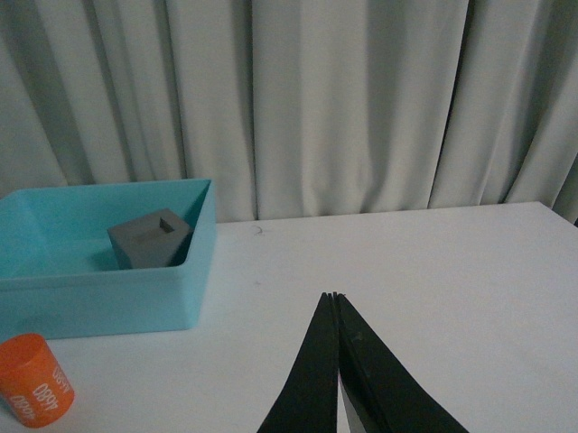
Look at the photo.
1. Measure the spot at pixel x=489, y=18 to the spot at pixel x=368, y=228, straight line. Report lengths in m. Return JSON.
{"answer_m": 0.355}
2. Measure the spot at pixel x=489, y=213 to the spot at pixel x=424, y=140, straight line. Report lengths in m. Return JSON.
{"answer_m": 0.194}
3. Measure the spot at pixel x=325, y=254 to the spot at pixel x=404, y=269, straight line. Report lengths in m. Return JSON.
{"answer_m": 0.119}
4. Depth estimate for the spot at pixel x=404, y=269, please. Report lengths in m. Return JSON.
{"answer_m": 0.527}
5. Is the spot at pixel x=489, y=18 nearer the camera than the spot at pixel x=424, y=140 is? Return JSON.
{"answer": true}
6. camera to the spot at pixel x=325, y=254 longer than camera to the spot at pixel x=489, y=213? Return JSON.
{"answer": false}
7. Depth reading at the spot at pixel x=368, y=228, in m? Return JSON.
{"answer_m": 0.621}
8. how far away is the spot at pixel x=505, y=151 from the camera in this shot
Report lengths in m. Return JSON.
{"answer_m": 0.636}
